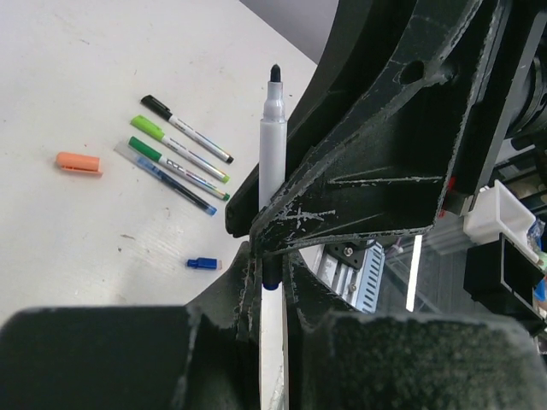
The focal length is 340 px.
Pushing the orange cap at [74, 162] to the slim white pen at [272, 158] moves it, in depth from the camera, closer
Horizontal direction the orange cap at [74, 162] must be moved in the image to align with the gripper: right.
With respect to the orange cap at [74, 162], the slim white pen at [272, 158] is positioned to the right in the frame.
